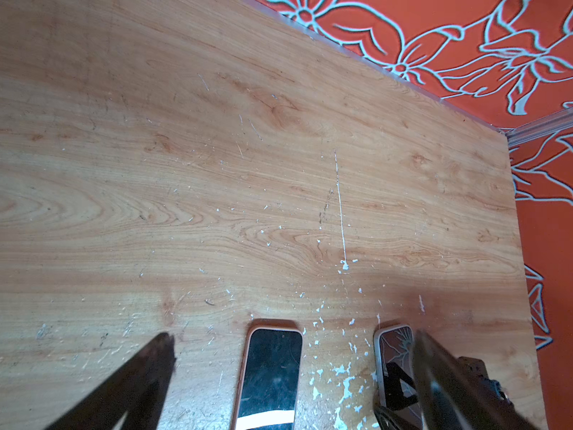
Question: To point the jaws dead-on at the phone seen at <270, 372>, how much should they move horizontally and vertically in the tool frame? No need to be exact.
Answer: Shift 2 cm left and 21 cm down.

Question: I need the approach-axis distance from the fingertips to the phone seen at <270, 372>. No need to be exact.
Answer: About 12 cm along the axis.

